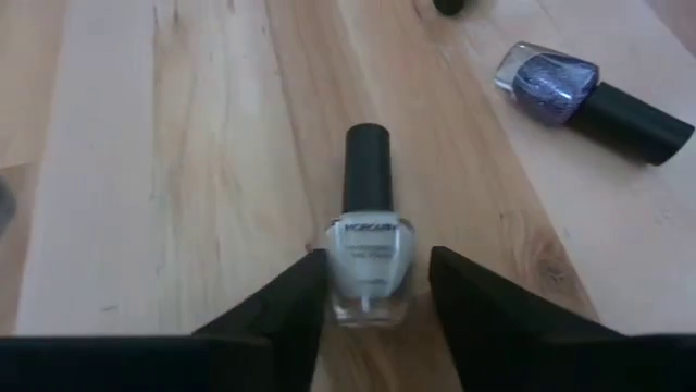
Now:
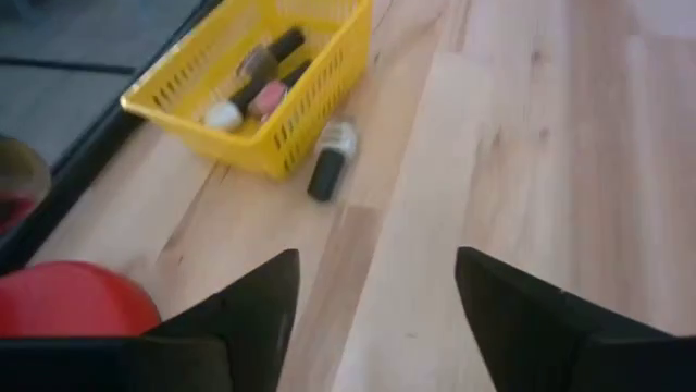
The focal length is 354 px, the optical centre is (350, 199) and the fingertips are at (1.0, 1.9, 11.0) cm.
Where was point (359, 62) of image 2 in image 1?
out of view
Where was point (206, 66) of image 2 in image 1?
out of view
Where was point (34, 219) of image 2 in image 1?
out of view
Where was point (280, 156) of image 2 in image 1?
out of view
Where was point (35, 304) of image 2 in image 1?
out of view
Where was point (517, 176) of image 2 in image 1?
[207, 51]
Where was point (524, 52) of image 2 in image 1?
out of view
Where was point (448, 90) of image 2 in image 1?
out of view
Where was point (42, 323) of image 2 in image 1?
out of view
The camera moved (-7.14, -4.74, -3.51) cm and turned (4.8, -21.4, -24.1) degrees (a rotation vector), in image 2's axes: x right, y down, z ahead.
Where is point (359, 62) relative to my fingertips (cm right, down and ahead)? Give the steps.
Same point in image 1: out of view, so can't triangulate
Depth ~ 26.2 cm
Right of the camera = (x - centre x) * depth / focal length = (359 - 350) * 26.2 / 354 = 0.7 cm
Down from the camera = (y - centre y) * depth / focal length = (62 - 199) * 26.2 / 354 = -10.1 cm
From the fingertips = (right, down, depth) - fingertips = (0.7, -10.1, 26.2) - (1.0, 1.9, 11.0) = (-0.3, -12.0, 15.2) cm
Would the fingertips close on that exact spot? no
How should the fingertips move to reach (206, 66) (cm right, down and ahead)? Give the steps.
Same point in image 1: out of view, so can't triangulate
Depth ~ 26.0 cm
Right of the camera = (x - centre x) * depth / focal length = (206 - 350) * 26.0 / 354 = -10.6 cm
Down from the camera = (y - centre y) * depth / focal length = (66 - 199) * 26.0 / 354 = -9.8 cm
From the fingertips = (right, down, depth) - fingertips = (-10.6, -9.8, 26.0) - (1.0, 1.9, 11.0) = (-11.6, -11.7, 15.0) cm
Would the fingertips close on that exact spot? no
